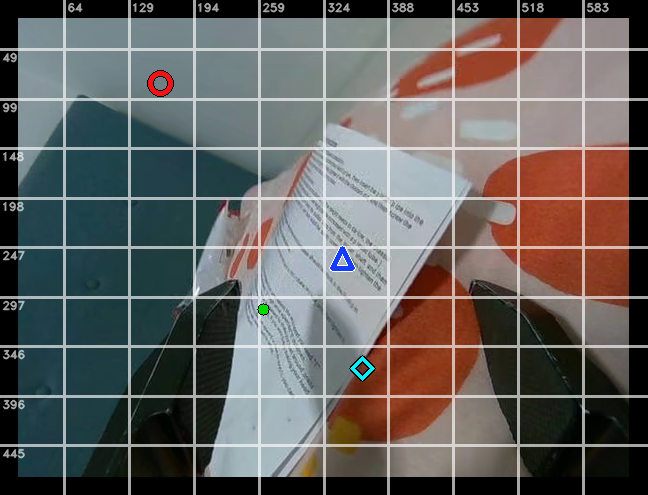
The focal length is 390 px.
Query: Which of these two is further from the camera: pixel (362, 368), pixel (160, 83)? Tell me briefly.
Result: That would be pixel (160, 83).
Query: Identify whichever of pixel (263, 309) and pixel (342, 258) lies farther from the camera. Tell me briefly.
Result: Pixel (263, 309) is further away.
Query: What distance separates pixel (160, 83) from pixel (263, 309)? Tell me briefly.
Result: ~85.4 cm
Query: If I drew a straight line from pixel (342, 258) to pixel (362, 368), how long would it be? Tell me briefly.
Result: About 4.3 cm.
